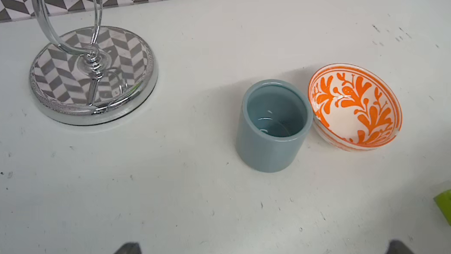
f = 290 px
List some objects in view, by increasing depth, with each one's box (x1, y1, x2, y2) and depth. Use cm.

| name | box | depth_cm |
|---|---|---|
| blue ceramic cup | [236, 79, 313, 172] | 35.3 |
| orange patterned bowl | [308, 64, 402, 151] | 38.7 |

